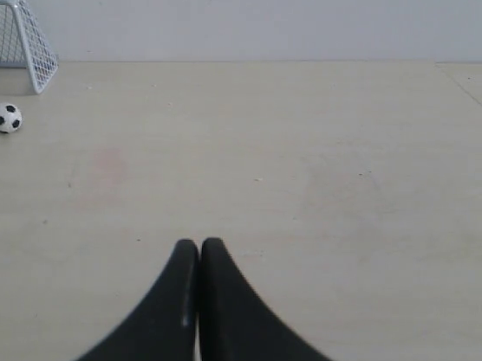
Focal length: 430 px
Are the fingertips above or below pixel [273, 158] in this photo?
below
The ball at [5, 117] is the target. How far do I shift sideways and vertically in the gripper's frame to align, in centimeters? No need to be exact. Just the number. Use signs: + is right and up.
[-22, -6]
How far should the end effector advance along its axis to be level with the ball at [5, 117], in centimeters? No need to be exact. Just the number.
37
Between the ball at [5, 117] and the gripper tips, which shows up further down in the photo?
the gripper tips
